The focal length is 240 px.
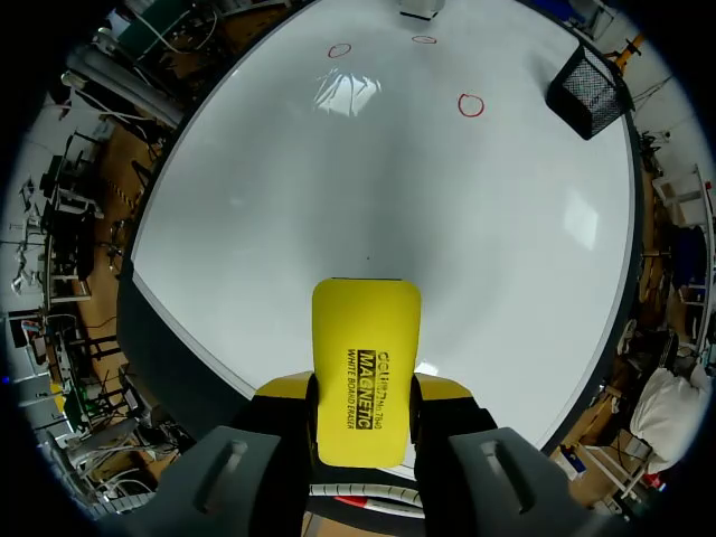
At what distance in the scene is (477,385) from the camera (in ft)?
0.558

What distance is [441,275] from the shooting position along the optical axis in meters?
0.174

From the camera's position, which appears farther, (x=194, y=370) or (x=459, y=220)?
(x=194, y=370)

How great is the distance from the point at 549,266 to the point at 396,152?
168mm

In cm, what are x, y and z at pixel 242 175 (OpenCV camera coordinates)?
(-11.9, -9.7, 19.4)

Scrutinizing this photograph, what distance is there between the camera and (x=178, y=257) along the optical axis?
0.203 meters

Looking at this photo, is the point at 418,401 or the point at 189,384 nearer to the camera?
the point at 418,401

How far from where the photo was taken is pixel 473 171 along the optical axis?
17.0 centimetres

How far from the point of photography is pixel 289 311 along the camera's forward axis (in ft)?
0.615

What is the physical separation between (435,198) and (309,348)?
159mm

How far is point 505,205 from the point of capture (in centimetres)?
16.7

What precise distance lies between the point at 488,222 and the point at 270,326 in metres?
0.203

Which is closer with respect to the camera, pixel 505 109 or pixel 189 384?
pixel 505 109

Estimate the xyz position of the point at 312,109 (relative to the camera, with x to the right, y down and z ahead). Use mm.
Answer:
(-50, -162, 187)

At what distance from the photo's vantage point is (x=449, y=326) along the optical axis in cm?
17.3

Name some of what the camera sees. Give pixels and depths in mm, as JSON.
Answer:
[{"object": "eraser", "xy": [364, 358], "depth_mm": 94}]

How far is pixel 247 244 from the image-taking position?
0.631 feet

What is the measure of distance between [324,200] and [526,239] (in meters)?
0.174
